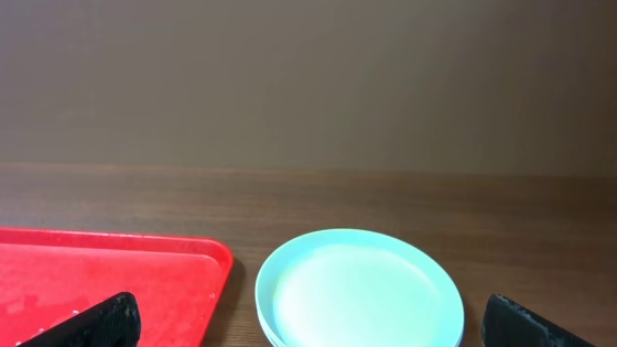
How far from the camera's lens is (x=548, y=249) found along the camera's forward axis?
412 mm

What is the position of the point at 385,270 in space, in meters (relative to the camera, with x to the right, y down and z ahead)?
(0.078, 0.099, 0.362)

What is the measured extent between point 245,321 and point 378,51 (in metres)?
0.417

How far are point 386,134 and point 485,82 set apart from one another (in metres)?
0.168

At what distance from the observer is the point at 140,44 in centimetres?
55.7

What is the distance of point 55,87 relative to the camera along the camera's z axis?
597 mm

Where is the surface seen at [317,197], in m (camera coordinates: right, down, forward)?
(0.014, 0.036, 0.527)

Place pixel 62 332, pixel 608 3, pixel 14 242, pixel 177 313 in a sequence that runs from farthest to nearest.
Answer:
pixel 608 3
pixel 14 242
pixel 177 313
pixel 62 332

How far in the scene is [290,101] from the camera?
57.9 cm

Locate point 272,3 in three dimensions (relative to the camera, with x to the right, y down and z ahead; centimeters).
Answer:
(-5.2, -24.5, 51.9)

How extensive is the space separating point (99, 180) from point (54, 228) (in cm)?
14.4

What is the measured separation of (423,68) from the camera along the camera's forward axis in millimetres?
543

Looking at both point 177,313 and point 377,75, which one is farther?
point 377,75

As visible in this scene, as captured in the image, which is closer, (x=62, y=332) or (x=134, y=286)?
(x=62, y=332)

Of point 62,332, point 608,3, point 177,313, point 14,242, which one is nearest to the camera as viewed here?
point 62,332

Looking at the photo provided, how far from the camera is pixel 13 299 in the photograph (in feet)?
1.115

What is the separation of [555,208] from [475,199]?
107 millimetres

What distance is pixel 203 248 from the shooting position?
1.306ft

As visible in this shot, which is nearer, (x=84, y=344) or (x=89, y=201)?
(x=84, y=344)

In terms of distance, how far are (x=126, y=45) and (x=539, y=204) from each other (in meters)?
0.665

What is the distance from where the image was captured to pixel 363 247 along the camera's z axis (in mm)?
386

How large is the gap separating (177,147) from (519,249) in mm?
539

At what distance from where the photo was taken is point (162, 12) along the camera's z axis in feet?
1.753
